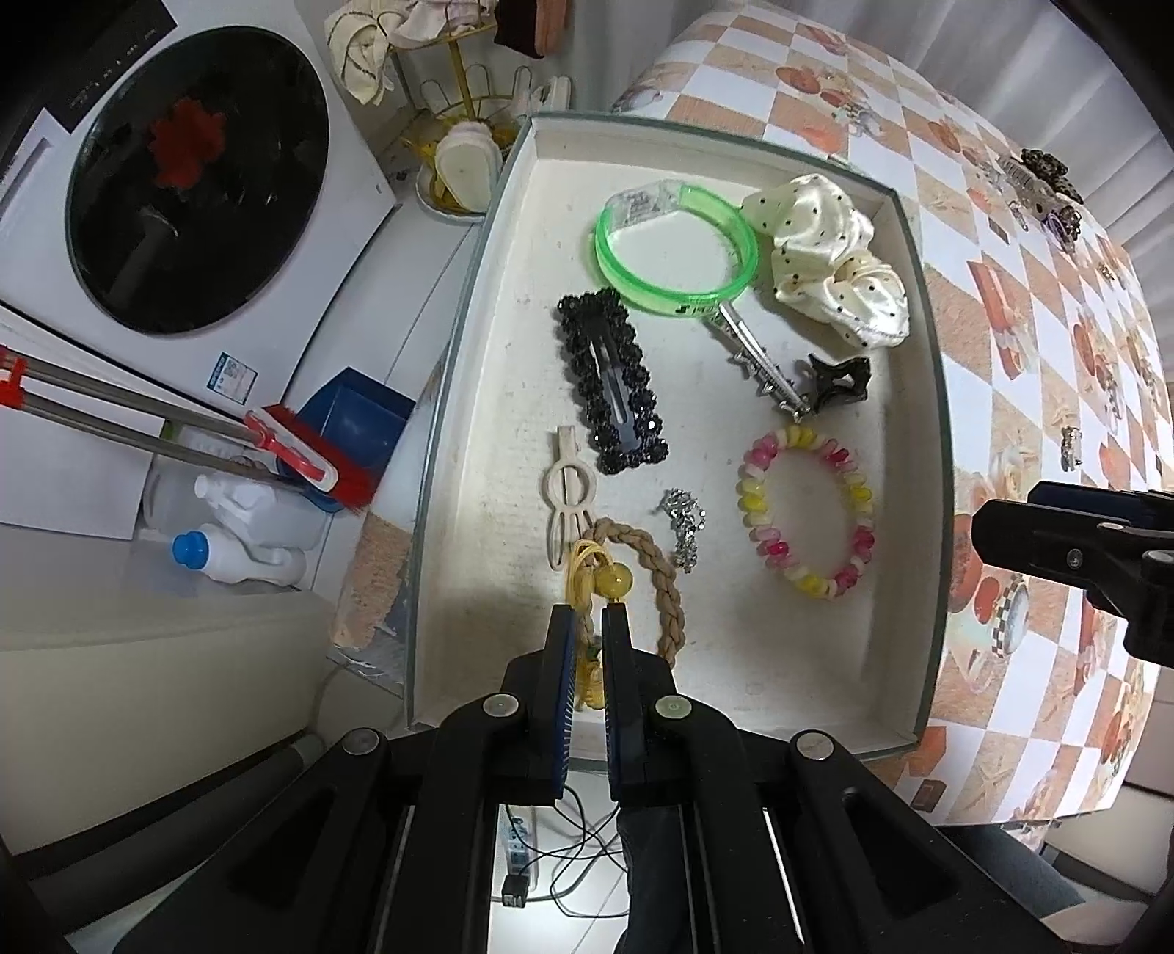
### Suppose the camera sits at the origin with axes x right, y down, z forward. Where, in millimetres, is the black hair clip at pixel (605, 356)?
(6, -59, 178)

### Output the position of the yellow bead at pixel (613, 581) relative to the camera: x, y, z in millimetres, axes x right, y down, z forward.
(8, 31, 170)

